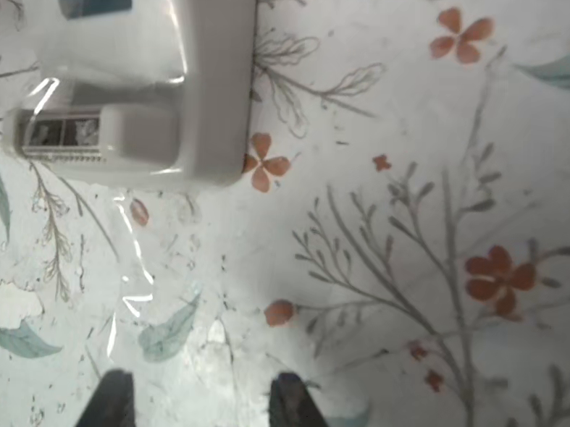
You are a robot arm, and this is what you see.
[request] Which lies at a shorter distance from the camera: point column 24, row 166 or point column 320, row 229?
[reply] point column 320, row 229
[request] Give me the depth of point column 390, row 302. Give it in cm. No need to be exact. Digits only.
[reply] 12
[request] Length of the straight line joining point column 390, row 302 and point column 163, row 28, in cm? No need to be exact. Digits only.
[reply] 8
